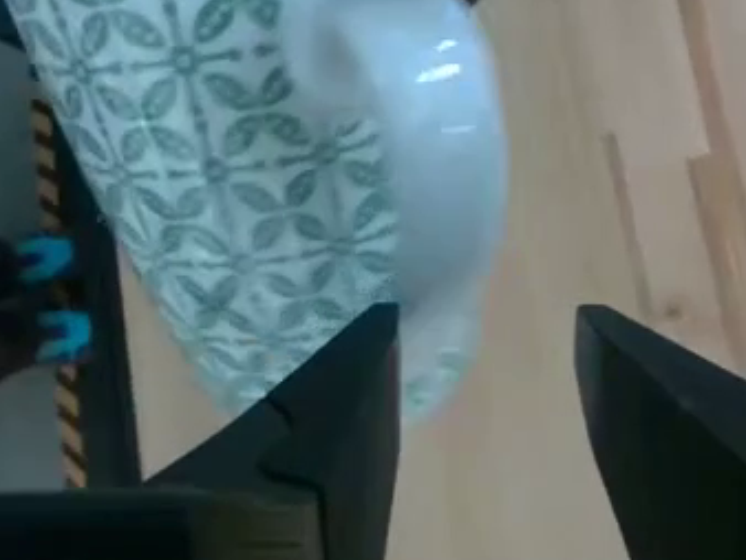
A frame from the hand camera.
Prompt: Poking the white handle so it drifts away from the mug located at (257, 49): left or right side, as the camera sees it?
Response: Left

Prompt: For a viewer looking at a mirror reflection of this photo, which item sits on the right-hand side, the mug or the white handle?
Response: The mug

